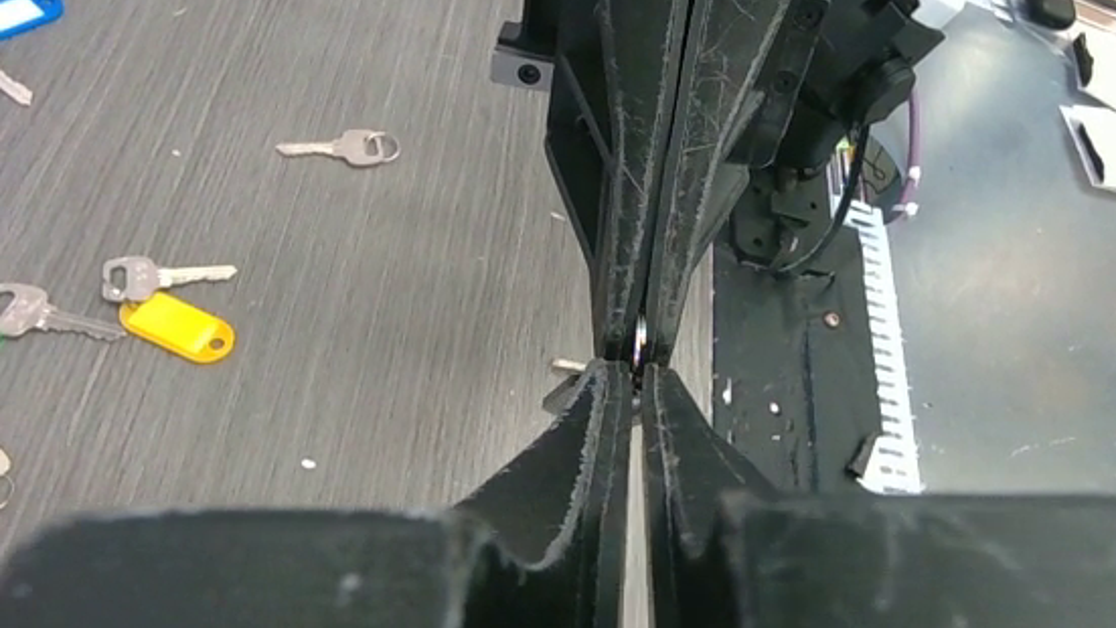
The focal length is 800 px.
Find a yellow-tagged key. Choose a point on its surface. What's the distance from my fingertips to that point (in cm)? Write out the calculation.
Where the fingertips would meet: at (632, 377), depth ≈ 14.9 cm
Yellow-tagged key: at (165, 321), depth ≈ 34.5 cm
Ahead = object depth - fingertip depth = 34.5 - 14.9 = 19.6 cm
Right of the fingertips ≈ -20.9 cm
Down from the fingertips ≈ 0.0 cm
Straight-line distance = √(ahead² + right² + down²) = √(19.6² + (-20.9)² + 0.0²) = 28.7 cm
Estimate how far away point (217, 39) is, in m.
0.43
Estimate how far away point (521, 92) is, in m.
0.49
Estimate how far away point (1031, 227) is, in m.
0.60
